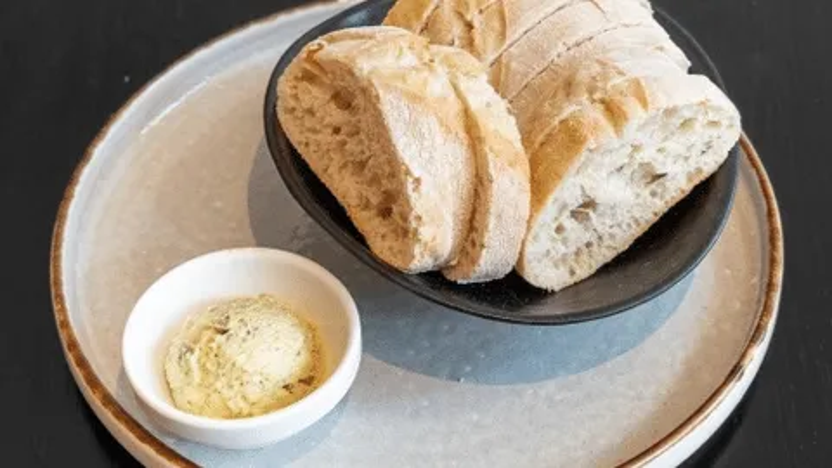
1. Quick check: the white dipping bowl rim @ x=278, y=415 wider than 16 cm? Answer yes or no.
No.
2. will need to grip the herb butter @ x=243, y=359, how wide is it
Roughly 4.9 cm.
3. What depth would a depth sensor at the camera report for the white dipping bowl rim @ x=278, y=415?
Roughly 51.0 cm.
